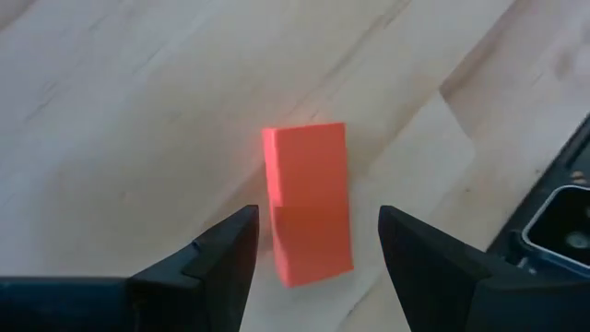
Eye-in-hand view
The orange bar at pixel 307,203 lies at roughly 112 mm from the camera.
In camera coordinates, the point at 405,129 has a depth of 141 mm.
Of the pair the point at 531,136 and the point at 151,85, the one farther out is the point at 531,136.
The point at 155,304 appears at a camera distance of 38 mm.
